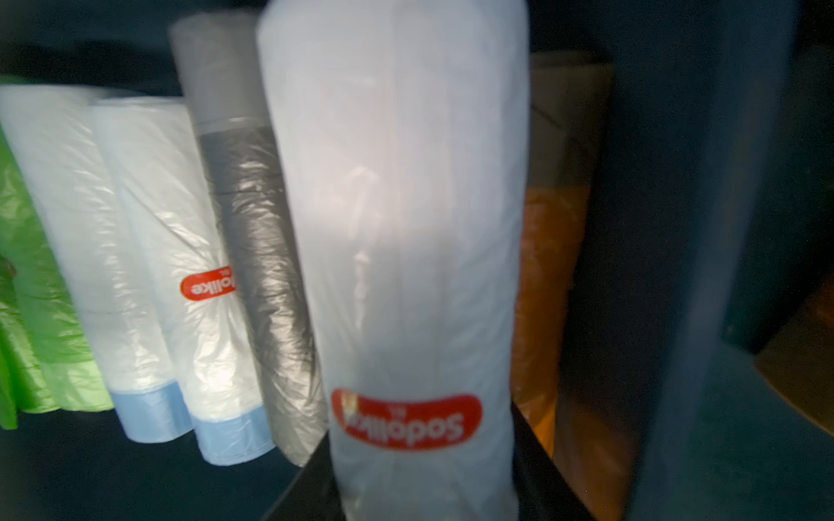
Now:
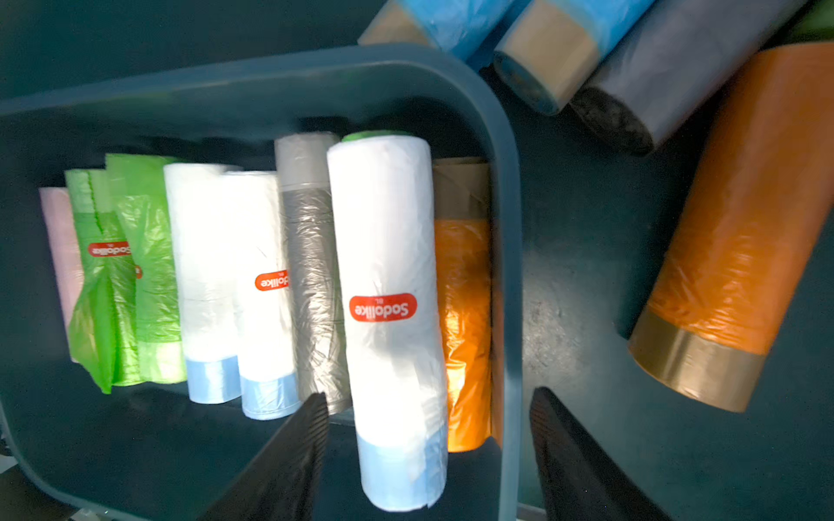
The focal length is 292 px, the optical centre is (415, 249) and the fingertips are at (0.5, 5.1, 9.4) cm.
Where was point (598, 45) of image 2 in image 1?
out of view
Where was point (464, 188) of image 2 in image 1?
[558, 121]
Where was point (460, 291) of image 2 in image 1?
[532, 311]
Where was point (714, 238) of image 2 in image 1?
out of view
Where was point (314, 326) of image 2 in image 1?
[282, 357]
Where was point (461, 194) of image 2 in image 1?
[550, 136]
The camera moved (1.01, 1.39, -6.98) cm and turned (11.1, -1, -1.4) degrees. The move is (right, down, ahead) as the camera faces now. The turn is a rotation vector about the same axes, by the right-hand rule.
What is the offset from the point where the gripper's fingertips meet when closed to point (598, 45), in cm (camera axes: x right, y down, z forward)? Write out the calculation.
Same point in image 1: out of view, so can't triangulate
Estimated depth ≈ 13.2 cm
Right of the camera ≈ 8.3 cm
Down from the camera ≈ -8.6 cm
Offset = (right, down, depth) - fingertips = (8.3, -8.6, 13.2) - (0.5, 5.1, 9.4) = (7.8, -13.7, 3.8) cm
If I closed now, would that point be between the fingertips? no
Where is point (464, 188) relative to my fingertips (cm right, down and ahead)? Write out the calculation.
Same point in image 1: (558, 121)
Lens distortion: small
Corrected for the turn = (558, 121) rotated by (-11.1, 1, 1.4) degrees = (558, 186)
Shift in x = 558 - 464 = 94 px
Pixels from centre = 558 - 415 = 143 px
Depth = (focal length × move right - pixels from centre × move ahead) / shift = (292 × 1.01 - 143 × (-6.98)) / 94 = (294.92 - (-998.14)) / 94 = 1293.06 / 94 = 13.8 cm
Right of the camera ≈ 2.3 cm
Down from the camera ≈ -2.7 cm
Offset = (right, down, depth) - fingertips = (2.3, -2.7, 13.8) - (0.5, 5.1, 9.4) = (1.8, -7.8, 4.4) cm
If I closed now, would that point be between the fingertips? no
